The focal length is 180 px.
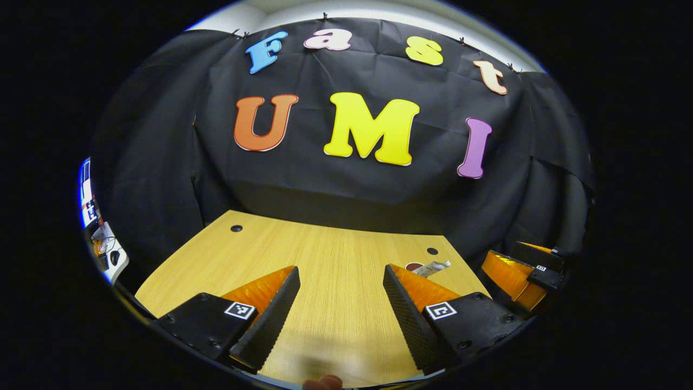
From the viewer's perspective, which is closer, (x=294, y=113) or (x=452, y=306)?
(x=452, y=306)

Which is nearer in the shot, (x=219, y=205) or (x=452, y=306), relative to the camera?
(x=452, y=306)

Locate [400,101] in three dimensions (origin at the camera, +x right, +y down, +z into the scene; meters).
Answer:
(0.153, -0.299, 0.384)

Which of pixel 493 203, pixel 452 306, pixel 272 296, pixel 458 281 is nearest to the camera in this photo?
pixel 452 306

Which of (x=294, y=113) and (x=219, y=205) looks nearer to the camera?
(x=294, y=113)

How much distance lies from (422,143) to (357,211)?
0.960 feet

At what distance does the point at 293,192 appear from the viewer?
1.618ft

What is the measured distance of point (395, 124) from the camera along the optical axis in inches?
16.25

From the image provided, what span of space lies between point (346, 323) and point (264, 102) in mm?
651

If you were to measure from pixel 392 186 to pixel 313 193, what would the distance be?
0.228 m

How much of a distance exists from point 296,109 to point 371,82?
0.223 meters

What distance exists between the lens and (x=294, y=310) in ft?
0.798

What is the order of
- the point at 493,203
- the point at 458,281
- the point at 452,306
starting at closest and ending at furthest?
the point at 452,306, the point at 458,281, the point at 493,203

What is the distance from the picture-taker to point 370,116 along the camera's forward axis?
0.408 metres

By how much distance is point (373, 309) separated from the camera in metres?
0.266

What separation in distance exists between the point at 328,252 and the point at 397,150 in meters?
0.356

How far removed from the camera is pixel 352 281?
0.336 m

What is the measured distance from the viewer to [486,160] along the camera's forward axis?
43.4 cm

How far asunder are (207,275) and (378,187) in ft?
1.666

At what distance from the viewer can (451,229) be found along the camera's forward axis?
1.786ft

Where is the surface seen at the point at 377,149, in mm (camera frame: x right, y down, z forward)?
(90, -147, 442)

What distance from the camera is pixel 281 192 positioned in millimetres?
494

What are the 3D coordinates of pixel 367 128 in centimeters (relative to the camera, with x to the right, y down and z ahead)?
(6.3, -20.8, 42.1)
